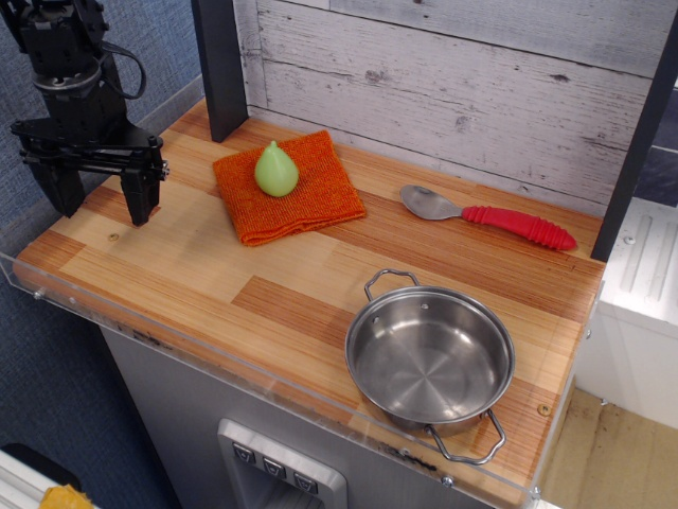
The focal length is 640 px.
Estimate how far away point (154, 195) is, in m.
0.458
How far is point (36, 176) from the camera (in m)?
0.431
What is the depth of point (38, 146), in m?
0.425
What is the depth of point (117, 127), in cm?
42.2
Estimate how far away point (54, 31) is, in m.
0.358
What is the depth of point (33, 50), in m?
0.364
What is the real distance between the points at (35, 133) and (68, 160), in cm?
2.6
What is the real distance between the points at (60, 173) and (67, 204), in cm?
2.4
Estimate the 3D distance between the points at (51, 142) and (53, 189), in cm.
3.7
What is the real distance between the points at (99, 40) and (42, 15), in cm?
3.2
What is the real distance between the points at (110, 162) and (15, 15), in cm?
10.1
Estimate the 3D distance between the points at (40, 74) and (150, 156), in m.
0.082
